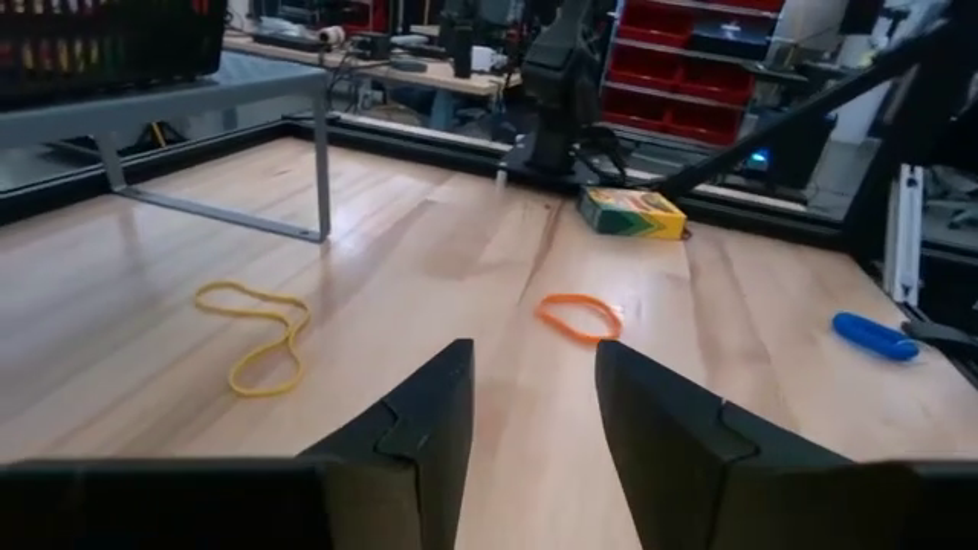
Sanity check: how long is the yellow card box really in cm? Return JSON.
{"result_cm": 11}
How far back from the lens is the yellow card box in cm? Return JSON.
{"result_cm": 51}
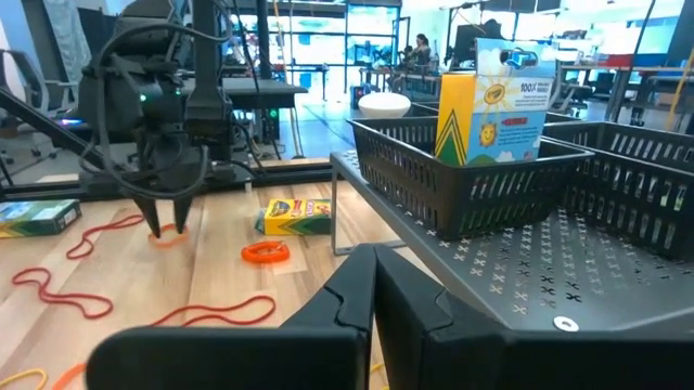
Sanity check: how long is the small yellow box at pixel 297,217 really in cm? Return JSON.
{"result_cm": 9}
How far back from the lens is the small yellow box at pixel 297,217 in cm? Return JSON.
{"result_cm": 51}
